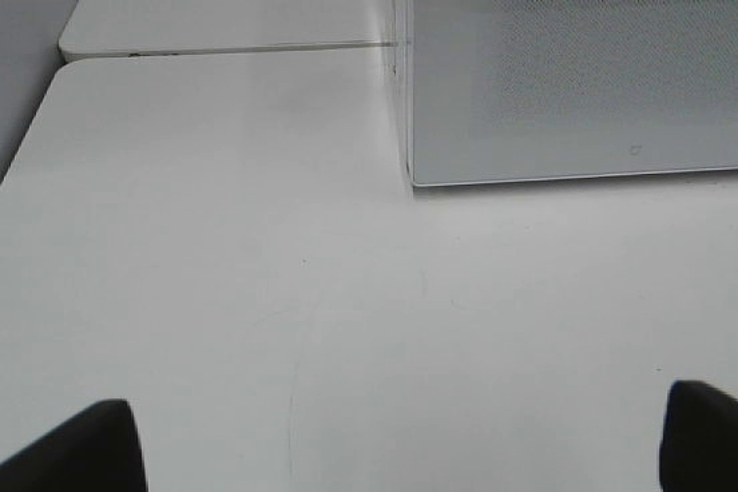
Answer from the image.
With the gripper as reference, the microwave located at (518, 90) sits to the right.
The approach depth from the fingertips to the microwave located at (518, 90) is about 38.7 cm.
